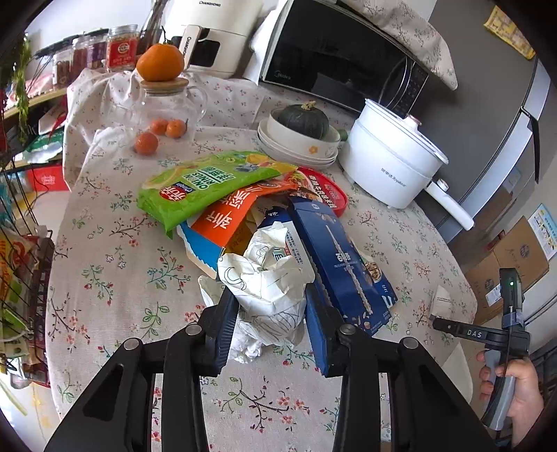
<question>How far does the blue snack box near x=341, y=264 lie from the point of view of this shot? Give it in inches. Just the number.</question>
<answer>8.7</answer>
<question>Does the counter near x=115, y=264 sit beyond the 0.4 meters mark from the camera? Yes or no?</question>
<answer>no</answer>
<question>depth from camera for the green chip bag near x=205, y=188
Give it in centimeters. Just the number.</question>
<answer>19.4</answer>
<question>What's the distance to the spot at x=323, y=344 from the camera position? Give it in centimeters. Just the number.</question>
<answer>6.8</answer>
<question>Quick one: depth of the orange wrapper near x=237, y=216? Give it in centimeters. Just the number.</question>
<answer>18.3</answer>
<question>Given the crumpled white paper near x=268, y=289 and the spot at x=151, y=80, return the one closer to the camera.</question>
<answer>crumpled white paper near x=268, y=289</answer>
